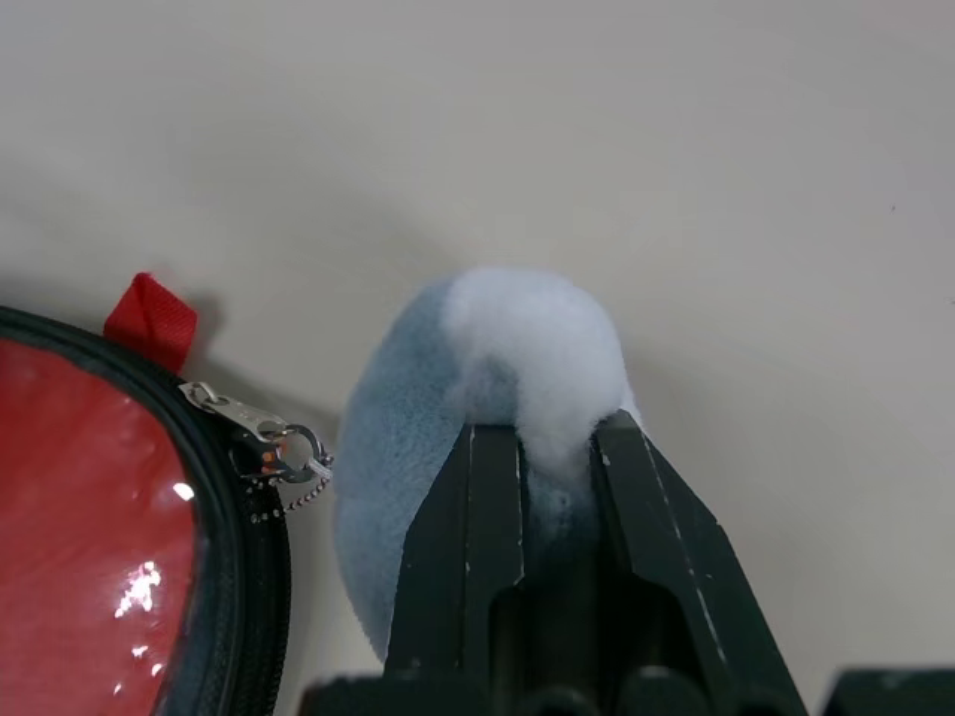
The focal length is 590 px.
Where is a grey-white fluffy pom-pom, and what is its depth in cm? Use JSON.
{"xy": [494, 375], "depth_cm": 8.7}
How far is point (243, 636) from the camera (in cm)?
15.1
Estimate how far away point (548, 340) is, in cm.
8.6
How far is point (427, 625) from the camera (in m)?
0.058
